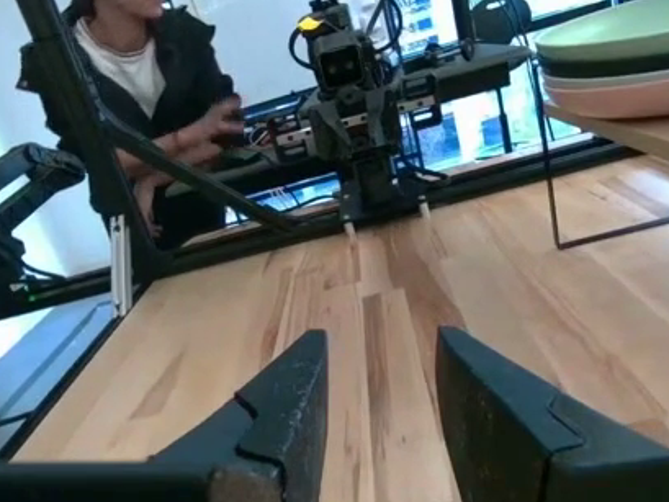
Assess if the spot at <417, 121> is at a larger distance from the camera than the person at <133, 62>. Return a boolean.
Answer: false
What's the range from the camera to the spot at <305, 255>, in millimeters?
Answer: about 723 millimeters
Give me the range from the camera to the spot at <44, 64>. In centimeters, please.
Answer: about 67.8 centimeters
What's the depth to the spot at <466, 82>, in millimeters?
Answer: about 1036 millimeters
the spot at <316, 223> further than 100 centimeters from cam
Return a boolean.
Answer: false
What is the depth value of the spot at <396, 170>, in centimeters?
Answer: about 78.5 centimeters
